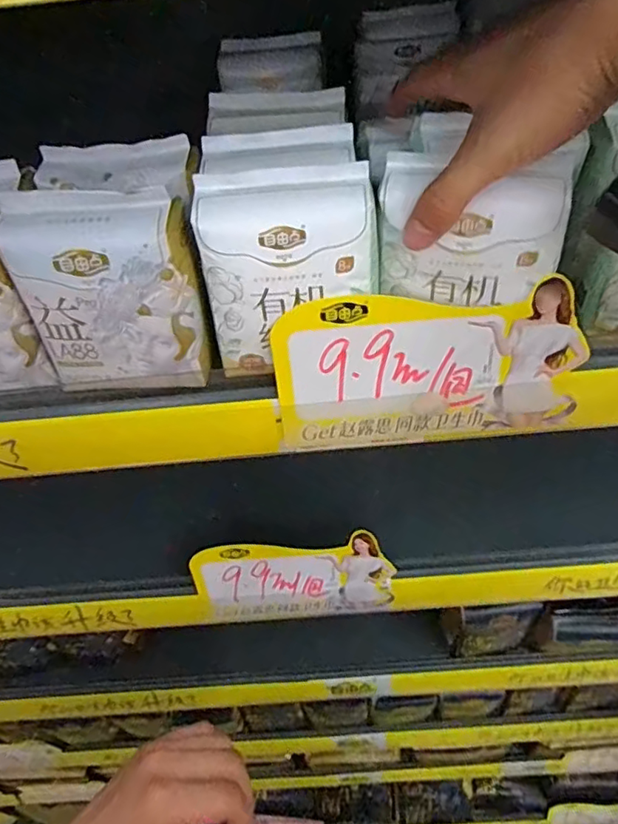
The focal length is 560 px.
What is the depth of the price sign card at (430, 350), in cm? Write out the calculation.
Edges: (276, 382), (589, 348)
Actual size ≈ 18.2 cm
Size in the image = √((589 − 276)² + (382 − 348)²) = 315 px
Depth = focal length × actual size / size in the image = 560 × 18.2 / 315 = 32.4 cm
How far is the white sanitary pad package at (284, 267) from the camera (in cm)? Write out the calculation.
Edges: (271, 168), (271, 372)
Actual size ≈ 11.3 cm
Size in the image = 372 − 168 = 204 px
Depth = focal length × actual size / size in the image = 560 × 11.3 / 204 = 31.0 cm
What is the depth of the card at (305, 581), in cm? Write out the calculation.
Edges: (196, 590), (396, 568)
Actual size ≈ 17.7 cm
Size in the image = √((396 − 196)² + (590 − 568)²) = 201 px
Depth = focal length × actual size / size in the image = 560 × 17.7 / 201 = 49.3 cm
